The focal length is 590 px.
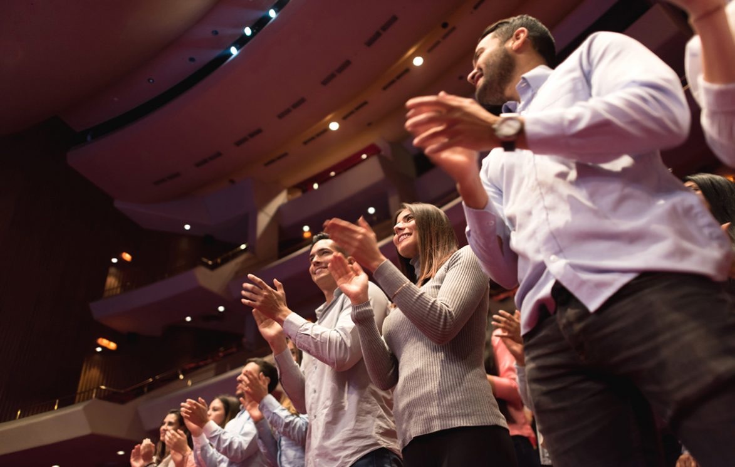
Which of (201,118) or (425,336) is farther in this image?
(201,118)

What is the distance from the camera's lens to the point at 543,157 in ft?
4.50

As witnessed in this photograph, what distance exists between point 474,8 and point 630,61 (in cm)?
1244

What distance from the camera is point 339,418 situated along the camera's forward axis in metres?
2.20

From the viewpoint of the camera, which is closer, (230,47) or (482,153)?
(482,153)

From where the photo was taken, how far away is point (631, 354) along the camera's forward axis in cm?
106

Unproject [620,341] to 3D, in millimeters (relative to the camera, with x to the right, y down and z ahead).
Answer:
(462, 197, 1074)

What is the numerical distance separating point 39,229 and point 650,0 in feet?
49.3

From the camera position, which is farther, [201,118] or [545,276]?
[201,118]

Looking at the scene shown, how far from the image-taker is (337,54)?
13.4 metres

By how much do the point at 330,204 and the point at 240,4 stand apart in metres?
5.50

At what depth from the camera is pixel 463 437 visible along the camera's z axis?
5.61 ft

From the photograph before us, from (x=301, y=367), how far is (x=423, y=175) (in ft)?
43.1

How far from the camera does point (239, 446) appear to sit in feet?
10.8

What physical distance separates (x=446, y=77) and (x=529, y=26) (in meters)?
13.0

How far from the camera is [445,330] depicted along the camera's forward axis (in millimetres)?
1780

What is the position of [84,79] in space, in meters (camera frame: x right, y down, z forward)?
(-7.30, -3.97, 15.19)

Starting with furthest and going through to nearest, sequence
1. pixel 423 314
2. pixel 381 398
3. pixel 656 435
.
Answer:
pixel 381 398 → pixel 423 314 → pixel 656 435

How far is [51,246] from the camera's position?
15.5m

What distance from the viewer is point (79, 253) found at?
53.1 feet

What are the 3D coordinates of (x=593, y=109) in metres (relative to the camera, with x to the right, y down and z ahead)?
(0.45, -0.25, 1.17)

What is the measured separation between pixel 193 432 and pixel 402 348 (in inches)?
77.7

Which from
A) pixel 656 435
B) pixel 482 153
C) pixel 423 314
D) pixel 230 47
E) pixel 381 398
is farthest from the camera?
pixel 230 47
